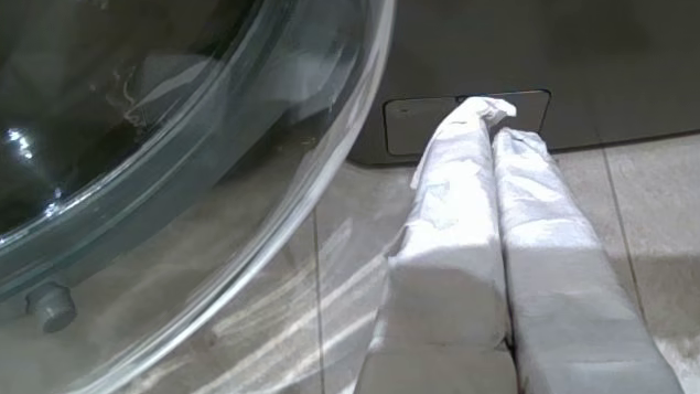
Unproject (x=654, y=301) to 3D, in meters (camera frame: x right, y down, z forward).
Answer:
(0.327, 0.112, 0.742)

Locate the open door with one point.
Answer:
[49, 52]

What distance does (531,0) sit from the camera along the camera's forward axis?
57.1 centimetres

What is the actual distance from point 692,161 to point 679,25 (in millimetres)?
243

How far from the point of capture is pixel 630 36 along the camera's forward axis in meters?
0.625

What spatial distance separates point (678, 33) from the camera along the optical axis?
629mm

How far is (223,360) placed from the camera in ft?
2.501

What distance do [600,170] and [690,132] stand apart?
12.2cm

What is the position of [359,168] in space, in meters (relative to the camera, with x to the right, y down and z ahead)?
(0.016, -0.034, 0.837)

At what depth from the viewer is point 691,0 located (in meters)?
0.588

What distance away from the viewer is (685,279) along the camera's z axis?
74.8 cm

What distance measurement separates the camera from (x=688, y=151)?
2.665ft

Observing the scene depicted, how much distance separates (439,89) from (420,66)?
4.3 cm

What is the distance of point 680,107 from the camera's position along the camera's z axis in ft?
2.471
